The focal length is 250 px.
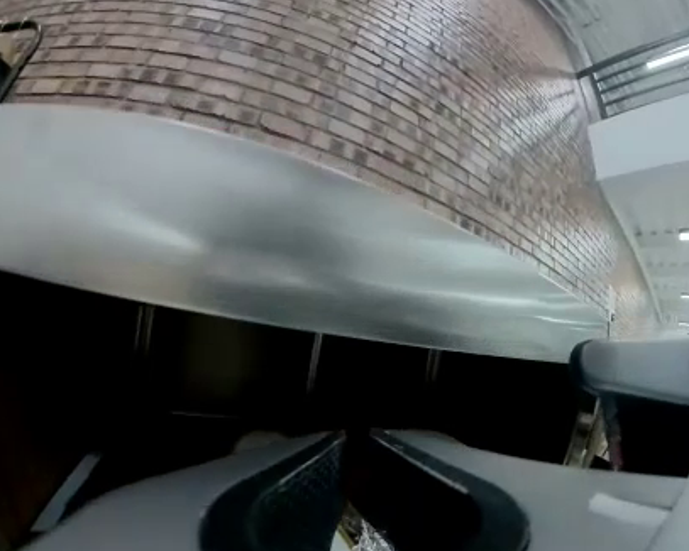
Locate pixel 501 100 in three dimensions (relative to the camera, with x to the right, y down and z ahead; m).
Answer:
(0.801, -0.944, 1.110)

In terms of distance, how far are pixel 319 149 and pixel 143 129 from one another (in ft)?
2.15

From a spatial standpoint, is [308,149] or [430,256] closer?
[430,256]

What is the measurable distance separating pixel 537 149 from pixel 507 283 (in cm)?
162.7

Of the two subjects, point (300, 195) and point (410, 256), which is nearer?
point (300, 195)

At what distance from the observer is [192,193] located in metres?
0.10

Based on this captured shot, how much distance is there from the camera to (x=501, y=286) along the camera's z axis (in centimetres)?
16.6

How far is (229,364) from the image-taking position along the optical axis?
18.44 inches

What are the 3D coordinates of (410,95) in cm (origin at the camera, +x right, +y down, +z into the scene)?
(23.0, -65.7, 83.5)

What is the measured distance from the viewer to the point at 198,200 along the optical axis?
9.8cm

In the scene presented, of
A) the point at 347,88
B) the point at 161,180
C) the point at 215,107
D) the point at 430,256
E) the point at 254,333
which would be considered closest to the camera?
the point at 161,180

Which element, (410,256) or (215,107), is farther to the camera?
(215,107)

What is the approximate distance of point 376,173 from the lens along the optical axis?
29.34 inches

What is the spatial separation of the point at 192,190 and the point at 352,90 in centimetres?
85.3

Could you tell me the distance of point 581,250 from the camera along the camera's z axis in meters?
1.41

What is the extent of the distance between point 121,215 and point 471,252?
18.7 centimetres

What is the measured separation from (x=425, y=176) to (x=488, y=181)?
0.36 metres

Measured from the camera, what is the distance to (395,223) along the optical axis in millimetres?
134

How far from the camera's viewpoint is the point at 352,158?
0.72 metres

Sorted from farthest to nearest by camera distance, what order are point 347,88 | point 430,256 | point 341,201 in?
point 347,88 > point 430,256 > point 341,201

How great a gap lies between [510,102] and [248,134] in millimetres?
1397

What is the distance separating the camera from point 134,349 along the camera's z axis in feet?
1.29

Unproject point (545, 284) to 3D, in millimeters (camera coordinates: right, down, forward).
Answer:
(179, 3, 194)
